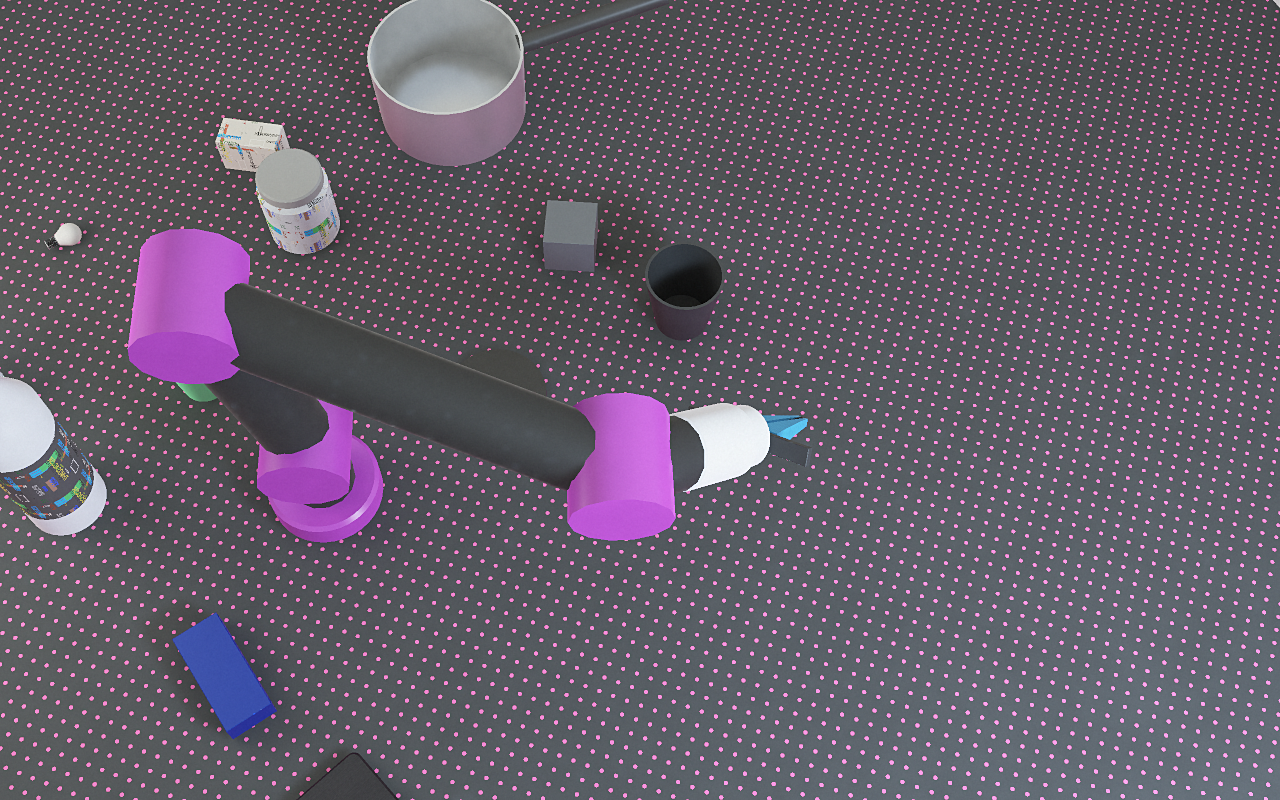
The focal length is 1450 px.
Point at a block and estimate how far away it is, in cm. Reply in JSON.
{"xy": [570, 235], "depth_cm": 152.7}
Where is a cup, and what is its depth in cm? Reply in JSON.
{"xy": [683, 286], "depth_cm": 154.3}
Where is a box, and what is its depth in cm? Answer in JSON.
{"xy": [248, 143], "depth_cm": 158.0}
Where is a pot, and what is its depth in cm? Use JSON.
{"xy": [464, 73], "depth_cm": 168.6}
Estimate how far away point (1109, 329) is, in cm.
154.8
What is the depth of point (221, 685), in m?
1.328
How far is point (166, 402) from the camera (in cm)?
149.0
